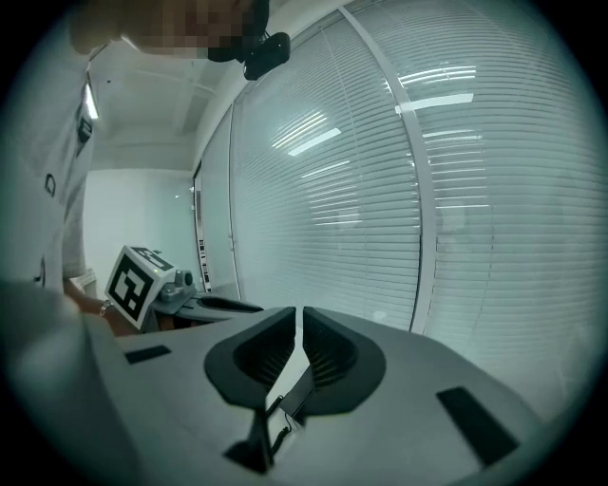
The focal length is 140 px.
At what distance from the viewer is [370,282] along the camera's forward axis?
39.2cm

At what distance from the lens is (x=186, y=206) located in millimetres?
2100

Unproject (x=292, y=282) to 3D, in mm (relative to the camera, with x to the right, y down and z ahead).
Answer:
(-56, 180, 618)

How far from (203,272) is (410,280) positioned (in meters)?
3.026

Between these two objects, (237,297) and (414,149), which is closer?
(414,149)

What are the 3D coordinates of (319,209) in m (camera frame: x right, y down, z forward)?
(0.051, -0.111, 0.483)

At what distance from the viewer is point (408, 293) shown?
319mm

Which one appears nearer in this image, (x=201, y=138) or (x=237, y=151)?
(x=237, y=151)

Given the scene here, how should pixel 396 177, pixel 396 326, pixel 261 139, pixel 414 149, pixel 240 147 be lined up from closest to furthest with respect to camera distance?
pixel 414 149, pixel 396 177, pixel 396 326, pixel 261 139, pixel 240 147

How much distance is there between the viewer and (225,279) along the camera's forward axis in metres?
1.177

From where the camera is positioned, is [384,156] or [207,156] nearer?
[384,156]

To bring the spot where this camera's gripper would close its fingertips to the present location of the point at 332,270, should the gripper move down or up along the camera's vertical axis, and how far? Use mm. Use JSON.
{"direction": "down", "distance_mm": 43}

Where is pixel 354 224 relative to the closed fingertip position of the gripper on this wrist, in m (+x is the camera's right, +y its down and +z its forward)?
(0.154, -0.104, 0.301)

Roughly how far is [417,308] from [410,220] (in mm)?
228

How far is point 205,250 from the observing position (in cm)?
160.1

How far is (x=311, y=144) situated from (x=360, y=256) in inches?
16.89

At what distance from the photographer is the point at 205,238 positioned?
153.6 cm

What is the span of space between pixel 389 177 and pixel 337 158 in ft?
0.569

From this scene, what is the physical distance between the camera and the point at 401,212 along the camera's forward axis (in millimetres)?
317

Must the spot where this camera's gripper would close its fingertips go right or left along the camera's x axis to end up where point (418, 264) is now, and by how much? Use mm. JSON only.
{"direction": "right", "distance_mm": 289}

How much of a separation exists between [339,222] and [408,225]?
7.82 inches

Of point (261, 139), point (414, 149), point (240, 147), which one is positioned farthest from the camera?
point (240, 147)

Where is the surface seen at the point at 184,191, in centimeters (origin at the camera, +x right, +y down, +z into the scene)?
(-214.1, -90.4, 204.6)

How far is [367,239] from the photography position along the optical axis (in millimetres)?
387

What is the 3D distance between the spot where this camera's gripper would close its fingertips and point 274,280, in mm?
629

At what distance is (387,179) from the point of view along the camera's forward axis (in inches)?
12.90

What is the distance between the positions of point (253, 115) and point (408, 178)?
0.935m
